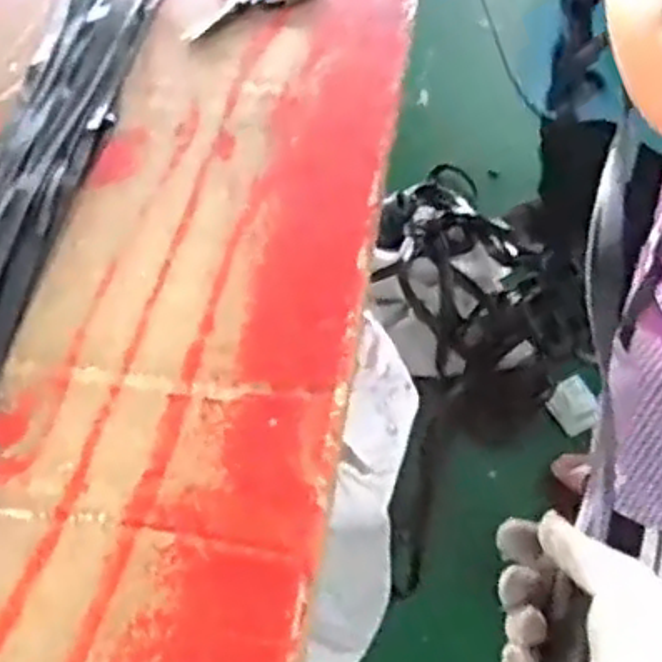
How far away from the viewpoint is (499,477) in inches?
68.11

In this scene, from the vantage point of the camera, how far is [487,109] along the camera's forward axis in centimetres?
242.1

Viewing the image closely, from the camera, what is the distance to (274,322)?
1.009 metres

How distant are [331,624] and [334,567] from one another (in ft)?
0.234

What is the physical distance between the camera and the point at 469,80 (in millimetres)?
2479

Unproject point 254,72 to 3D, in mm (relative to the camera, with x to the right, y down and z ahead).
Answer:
(-99, -331, 1237)

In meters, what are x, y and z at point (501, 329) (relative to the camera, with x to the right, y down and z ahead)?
(0.323, -0.003, 1.878)

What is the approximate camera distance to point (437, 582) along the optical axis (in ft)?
5.183

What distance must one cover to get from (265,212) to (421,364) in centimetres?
72.6

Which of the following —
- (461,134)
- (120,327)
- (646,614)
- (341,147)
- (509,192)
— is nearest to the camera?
(646,614)

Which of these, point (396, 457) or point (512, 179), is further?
point (512, 179)

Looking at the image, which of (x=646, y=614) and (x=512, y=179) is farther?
(x=512, y=179)

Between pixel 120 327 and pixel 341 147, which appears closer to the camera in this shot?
pixel 120 327

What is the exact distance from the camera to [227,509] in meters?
0.877

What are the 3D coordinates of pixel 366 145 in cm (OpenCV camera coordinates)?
(4.1, -22.0, 115.6)

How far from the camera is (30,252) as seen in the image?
41.71 inches

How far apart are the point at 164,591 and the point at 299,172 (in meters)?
0.519

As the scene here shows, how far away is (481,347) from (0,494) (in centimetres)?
117.9

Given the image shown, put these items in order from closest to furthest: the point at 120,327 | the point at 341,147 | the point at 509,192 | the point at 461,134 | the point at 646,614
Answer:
1. the point at 646,614
2. the point at 120,327
3. the point at 341,147
4. the point at 509,192
5. the point at 461,134

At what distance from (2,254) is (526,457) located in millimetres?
1037

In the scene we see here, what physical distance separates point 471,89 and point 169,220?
155.4cm

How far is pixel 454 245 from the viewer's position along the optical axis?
1889 mm

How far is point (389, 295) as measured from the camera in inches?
72.62
